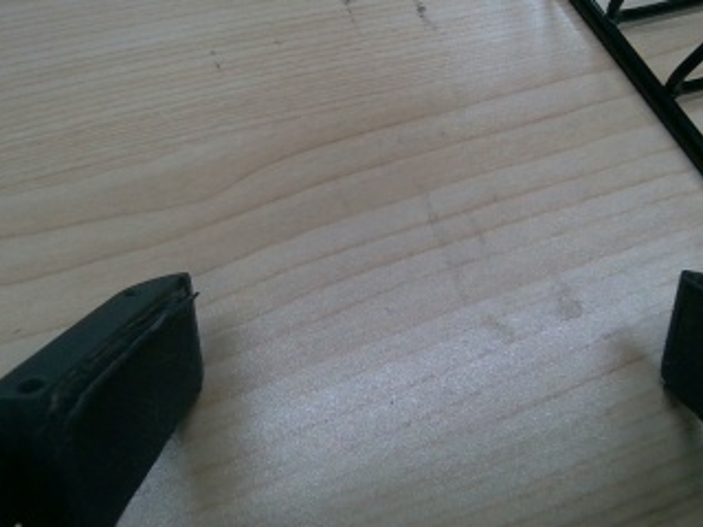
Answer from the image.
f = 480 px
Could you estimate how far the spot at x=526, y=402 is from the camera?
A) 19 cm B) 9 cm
B)
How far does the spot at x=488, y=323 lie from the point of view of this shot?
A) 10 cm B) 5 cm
A)
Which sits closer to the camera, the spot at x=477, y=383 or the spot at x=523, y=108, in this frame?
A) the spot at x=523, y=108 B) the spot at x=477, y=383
B)
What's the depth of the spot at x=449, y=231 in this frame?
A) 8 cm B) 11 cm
B)
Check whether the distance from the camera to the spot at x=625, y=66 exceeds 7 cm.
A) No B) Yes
B)
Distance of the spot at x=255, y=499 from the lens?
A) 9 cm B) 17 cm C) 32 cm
A)
